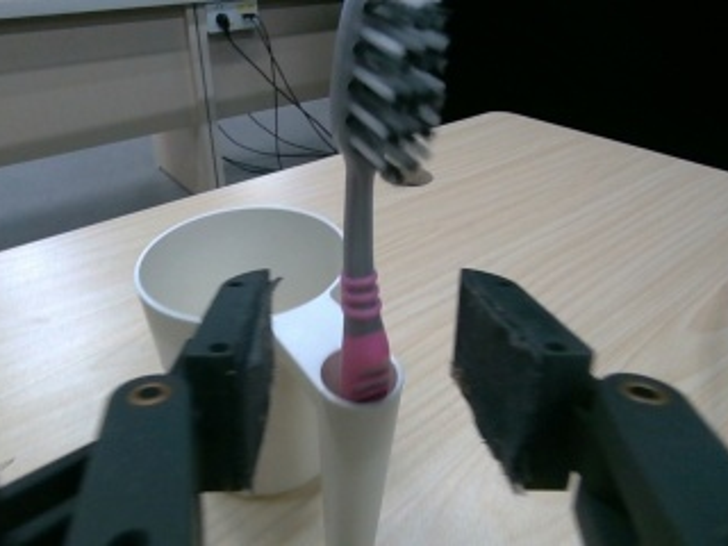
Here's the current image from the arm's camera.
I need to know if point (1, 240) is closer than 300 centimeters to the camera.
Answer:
Yes.
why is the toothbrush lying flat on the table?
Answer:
it isn't lying flat, it's standing upright in a narrow holder.
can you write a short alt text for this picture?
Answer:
a robot gripper's dark jaws on either side of a toothbrush standing in a white holder on a wooden table.
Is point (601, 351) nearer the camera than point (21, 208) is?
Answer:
Yes.
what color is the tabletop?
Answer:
light wood, kind of beige
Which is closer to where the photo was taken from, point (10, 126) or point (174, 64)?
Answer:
Point (10, 126).
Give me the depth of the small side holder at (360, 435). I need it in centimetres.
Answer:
12.2 centimeters.
